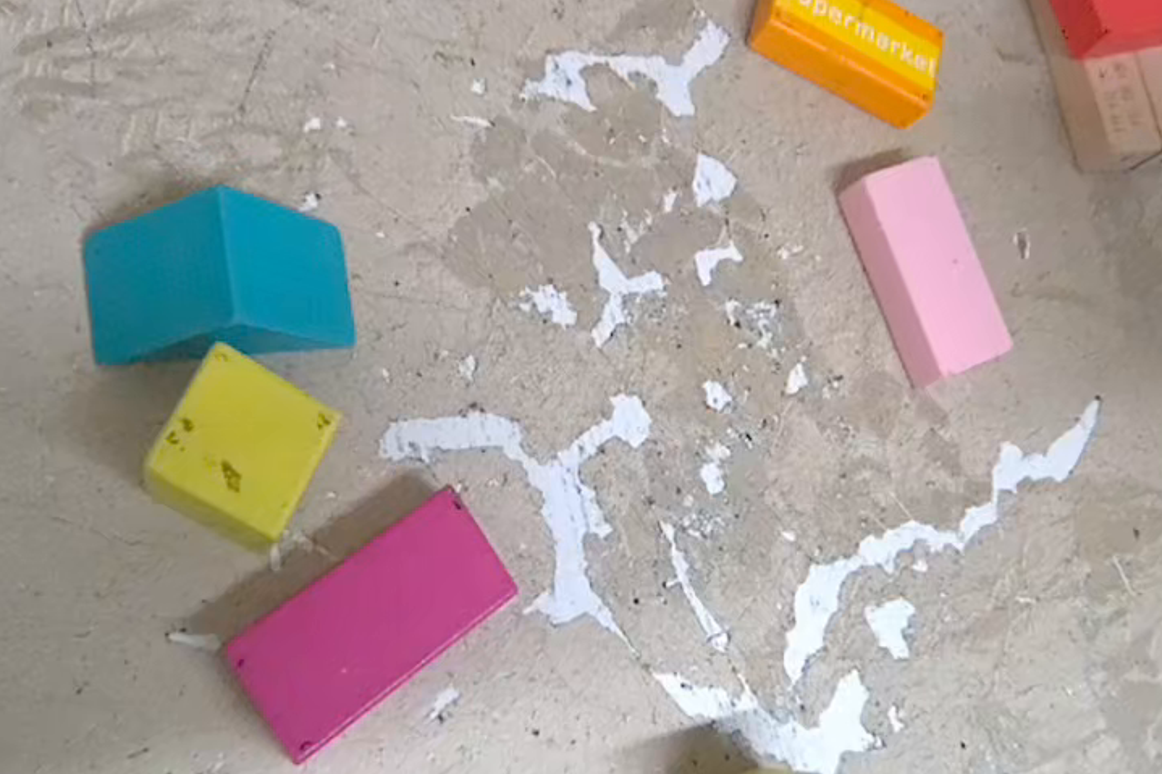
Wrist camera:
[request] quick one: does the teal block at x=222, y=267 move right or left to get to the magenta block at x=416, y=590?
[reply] right
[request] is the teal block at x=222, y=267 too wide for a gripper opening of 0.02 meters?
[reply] yes
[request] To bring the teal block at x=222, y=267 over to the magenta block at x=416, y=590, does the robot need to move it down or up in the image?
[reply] down
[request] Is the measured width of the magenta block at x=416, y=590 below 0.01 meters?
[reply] no
